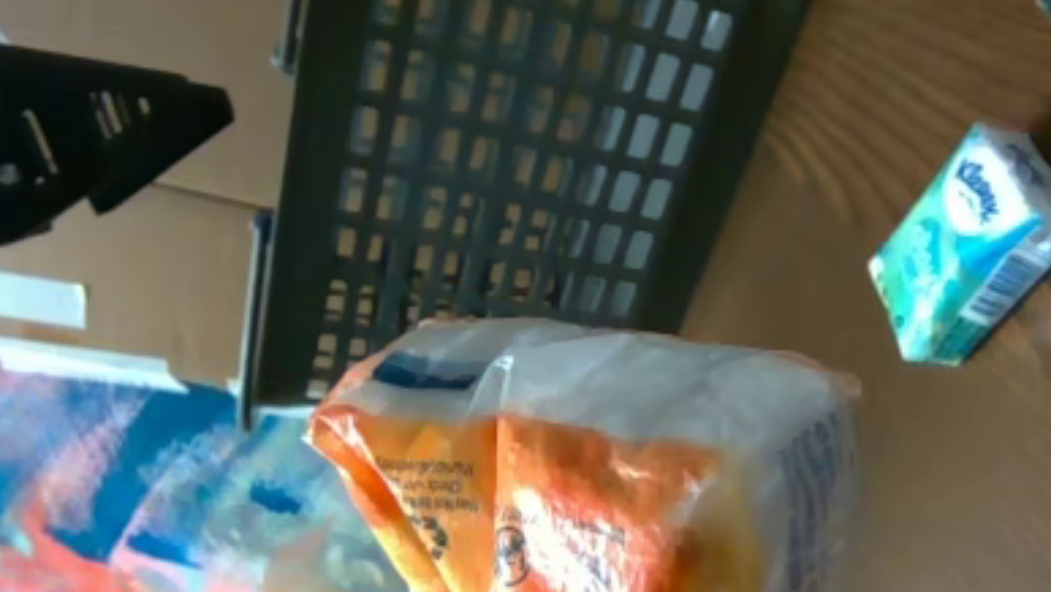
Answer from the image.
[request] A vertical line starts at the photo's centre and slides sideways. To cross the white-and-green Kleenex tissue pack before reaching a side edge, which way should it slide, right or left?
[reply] Right
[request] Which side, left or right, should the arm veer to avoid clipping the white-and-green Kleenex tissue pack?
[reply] Left
